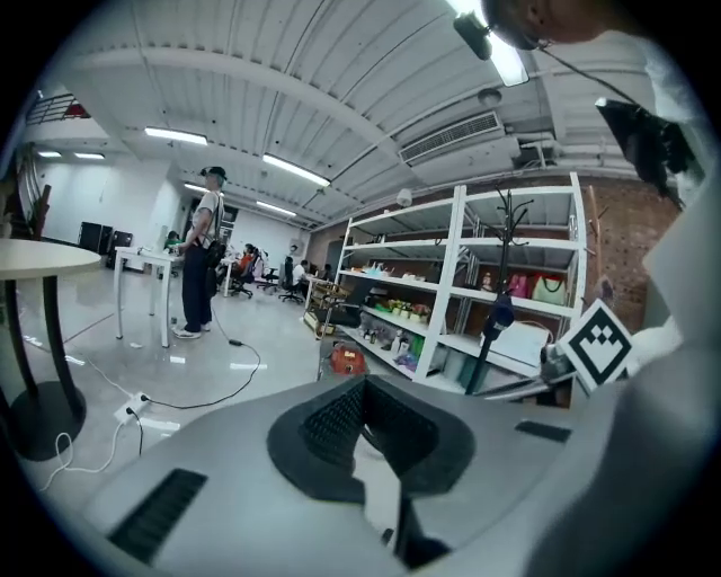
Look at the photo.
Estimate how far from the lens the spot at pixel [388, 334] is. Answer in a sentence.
That's 2.48 m.
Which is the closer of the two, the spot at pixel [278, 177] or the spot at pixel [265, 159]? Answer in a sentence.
Pretty sure it's the spot at pixel [265, 159].
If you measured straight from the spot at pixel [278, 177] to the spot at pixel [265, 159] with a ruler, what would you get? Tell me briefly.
About 1.42 m.
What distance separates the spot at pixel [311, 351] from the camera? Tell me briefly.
About 1.90 m from the camera.
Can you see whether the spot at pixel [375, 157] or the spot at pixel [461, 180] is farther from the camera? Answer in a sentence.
That would be the spot at pixel [375, 157].
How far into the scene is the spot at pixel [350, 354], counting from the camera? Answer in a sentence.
It's 1.05 m away.
